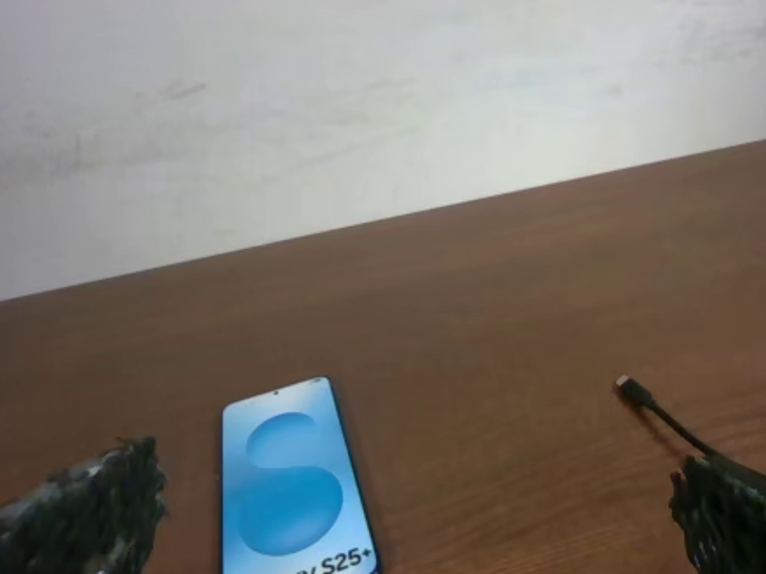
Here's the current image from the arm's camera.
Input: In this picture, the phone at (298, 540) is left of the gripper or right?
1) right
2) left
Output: 2)
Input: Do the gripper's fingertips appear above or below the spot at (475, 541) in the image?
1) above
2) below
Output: 1)
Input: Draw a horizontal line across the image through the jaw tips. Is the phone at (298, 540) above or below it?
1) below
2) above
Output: 1)
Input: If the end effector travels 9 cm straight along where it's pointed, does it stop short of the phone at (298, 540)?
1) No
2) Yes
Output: 2)
